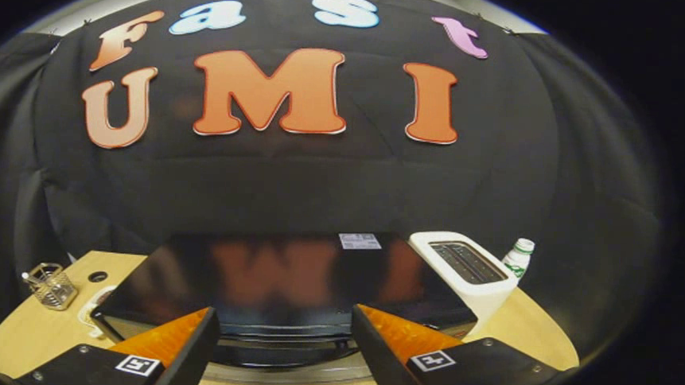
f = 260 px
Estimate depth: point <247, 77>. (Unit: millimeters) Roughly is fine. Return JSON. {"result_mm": 492}
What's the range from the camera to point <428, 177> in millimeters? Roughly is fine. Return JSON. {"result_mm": 626}
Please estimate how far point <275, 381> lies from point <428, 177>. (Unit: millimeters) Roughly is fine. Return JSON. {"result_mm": 577}
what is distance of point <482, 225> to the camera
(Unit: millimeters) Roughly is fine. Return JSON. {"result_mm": 695}
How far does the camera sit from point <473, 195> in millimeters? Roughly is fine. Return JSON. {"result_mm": 661}
